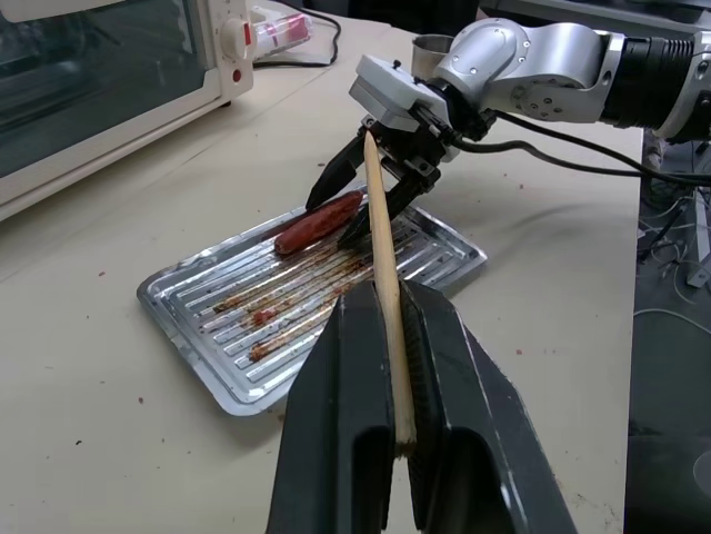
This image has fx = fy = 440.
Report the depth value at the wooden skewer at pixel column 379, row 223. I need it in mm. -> 126
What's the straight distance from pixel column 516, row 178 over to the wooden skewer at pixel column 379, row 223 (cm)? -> 33.1
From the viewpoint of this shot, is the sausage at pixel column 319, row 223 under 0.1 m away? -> No.
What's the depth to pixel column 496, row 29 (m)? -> 0.306
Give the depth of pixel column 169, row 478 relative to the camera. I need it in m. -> 0.206
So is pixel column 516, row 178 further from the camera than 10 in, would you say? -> Yes.
